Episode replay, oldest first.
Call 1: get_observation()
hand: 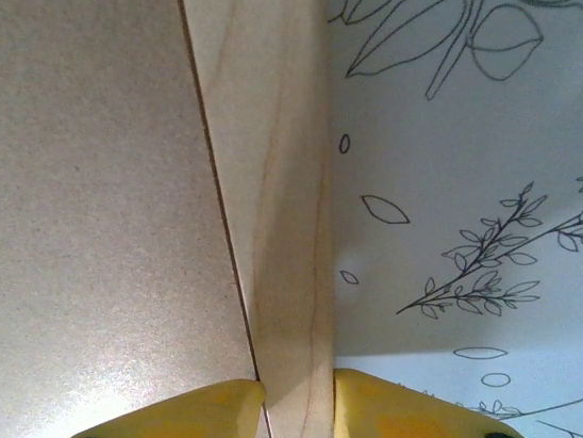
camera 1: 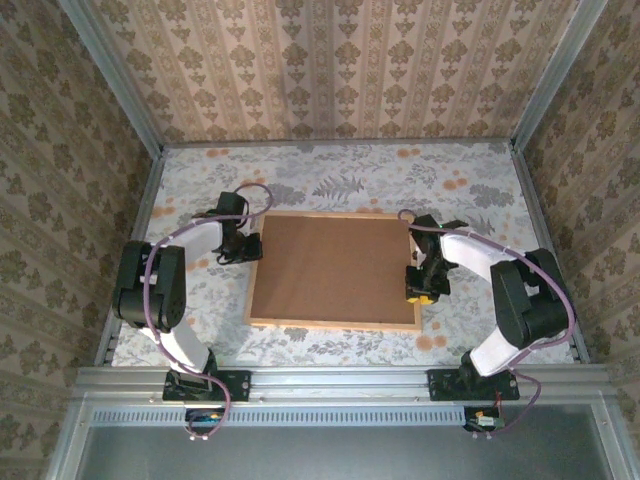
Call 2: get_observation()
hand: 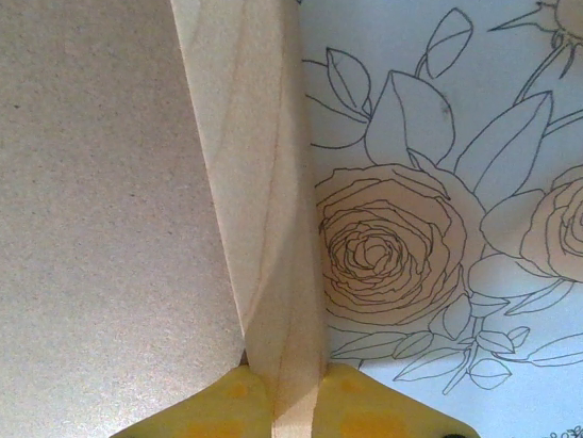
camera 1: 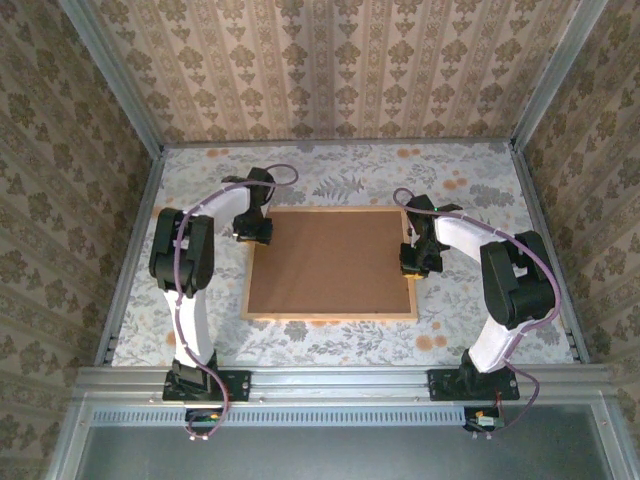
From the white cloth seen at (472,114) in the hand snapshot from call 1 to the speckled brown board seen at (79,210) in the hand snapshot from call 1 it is 7.2cm.
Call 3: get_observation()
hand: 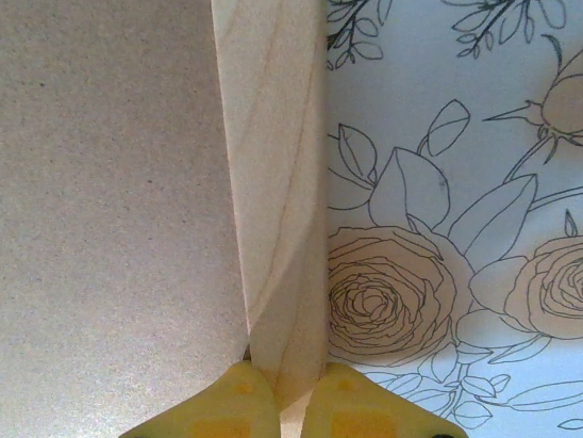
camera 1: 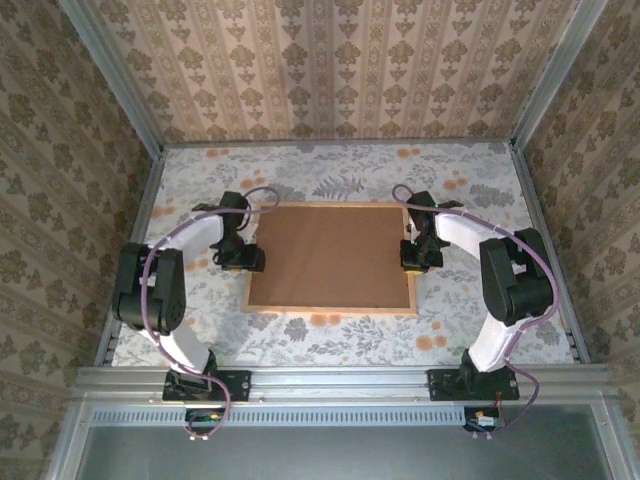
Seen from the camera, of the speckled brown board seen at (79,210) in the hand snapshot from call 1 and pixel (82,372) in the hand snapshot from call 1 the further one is pixel (82,372) in the hand snapshot from call 1.
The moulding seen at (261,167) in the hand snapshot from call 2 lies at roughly 7.3cm from the camera.
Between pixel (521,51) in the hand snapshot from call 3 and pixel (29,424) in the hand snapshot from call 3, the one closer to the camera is pixel (521,51) in the hand snapshot from call 3.
